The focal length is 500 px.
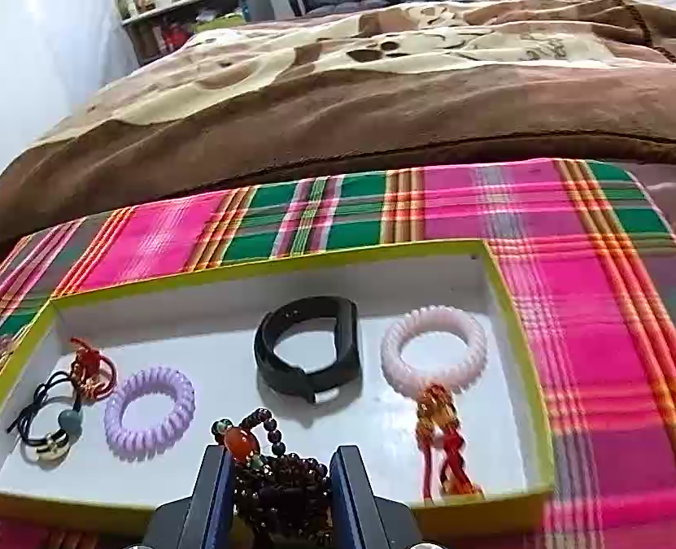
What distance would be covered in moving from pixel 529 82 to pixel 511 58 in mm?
231

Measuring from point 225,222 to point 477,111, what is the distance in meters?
0.47

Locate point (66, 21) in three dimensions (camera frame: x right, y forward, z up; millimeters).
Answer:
(-1224, 1904, 1254)

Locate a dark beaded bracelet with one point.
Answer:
[281, 491]

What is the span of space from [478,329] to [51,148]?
900mm

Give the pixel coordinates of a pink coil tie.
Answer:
(436,349)

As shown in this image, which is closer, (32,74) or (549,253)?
(549,253)

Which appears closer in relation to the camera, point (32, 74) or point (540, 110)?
point (540, 110)

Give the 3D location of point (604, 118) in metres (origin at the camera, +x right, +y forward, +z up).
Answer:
(0.396, 0.639, 0.238)

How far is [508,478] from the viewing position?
7.19 inches

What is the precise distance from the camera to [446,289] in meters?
0.27

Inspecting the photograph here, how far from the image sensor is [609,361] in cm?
22.1

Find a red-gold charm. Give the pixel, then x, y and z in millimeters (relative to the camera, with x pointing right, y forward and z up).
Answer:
(448,442), at (45, 186, -65)

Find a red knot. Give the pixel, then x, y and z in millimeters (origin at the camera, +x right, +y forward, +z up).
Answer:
[90, 365], at (-146, 267, -52)

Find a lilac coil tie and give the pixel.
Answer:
[151, 402]

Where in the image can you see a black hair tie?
(50, 422)

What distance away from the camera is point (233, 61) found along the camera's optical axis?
1.16 meters

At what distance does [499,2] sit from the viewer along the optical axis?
123.6 cm

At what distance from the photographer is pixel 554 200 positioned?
346mm

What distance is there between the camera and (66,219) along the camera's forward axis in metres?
0.75

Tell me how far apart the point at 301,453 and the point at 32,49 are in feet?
7.29

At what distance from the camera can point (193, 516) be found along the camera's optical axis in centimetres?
8.3

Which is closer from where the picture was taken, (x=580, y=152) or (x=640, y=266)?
(x=640, y=266)
